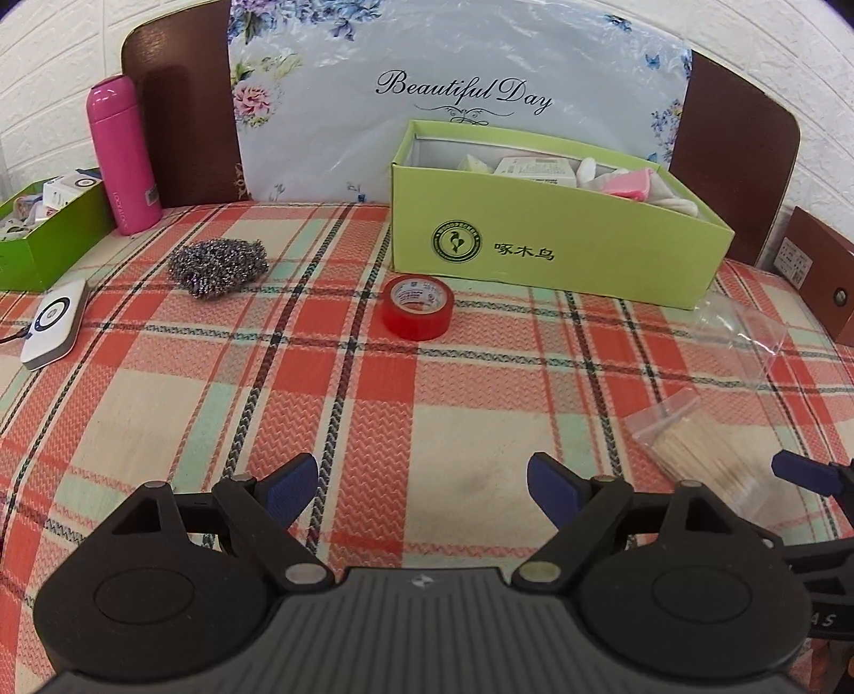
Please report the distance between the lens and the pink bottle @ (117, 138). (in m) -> about 0.283 m
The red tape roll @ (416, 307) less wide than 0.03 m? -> no
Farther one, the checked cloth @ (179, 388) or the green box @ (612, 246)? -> the green box
